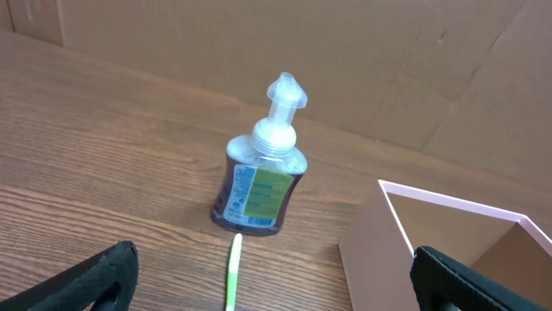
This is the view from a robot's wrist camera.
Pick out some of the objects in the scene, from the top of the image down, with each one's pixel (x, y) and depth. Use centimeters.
1. soap dispenser bottle: [264, 167], 25.7 cm
2. white cardboard box: [507, 248], 31.4 cm
3. green white stick: [234, 261], 27.0 cm

